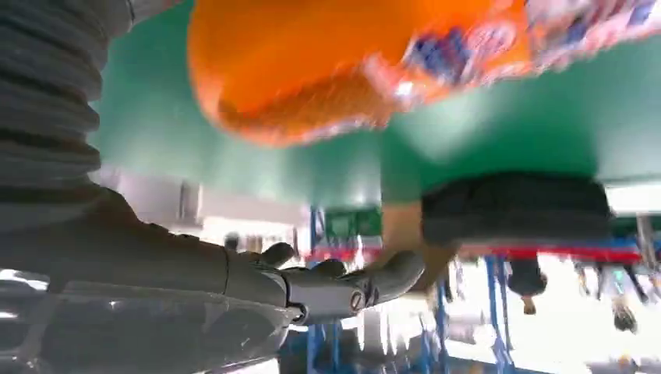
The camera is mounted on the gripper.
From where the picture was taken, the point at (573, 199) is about 0.49 m away.
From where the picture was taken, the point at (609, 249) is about 2.02 m away.
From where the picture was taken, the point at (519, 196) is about 0.48 m away.
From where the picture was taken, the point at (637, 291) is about 3.35 m away.
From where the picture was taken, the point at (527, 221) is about 0.48 m away.
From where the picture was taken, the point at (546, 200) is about 0.48 m away.
